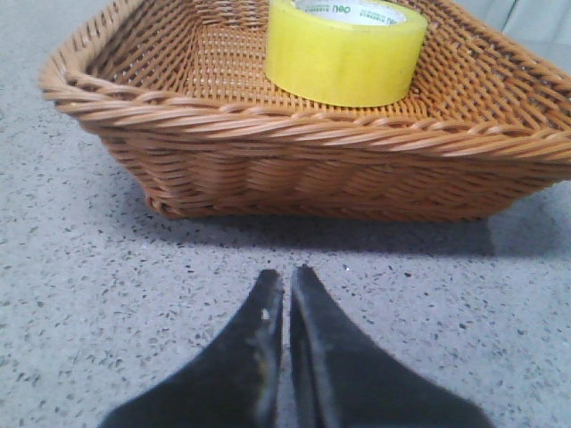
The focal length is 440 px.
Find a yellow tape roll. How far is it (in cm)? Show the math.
Pixel: (345, 50)
Edge pixels: (266, 53), (418, 53)
Span in the image = 418 - 266 = 152 px
Physical span ≈ 10.4 cm
Distance from the camera = focal length × physical span / span in the image = 440 × 10.4 / 152 = 30.1 cm
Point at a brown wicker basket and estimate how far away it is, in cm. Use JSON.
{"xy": [295, 155], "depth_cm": 15.8}
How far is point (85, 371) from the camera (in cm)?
13.7
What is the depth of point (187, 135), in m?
0.145
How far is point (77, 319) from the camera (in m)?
0.151
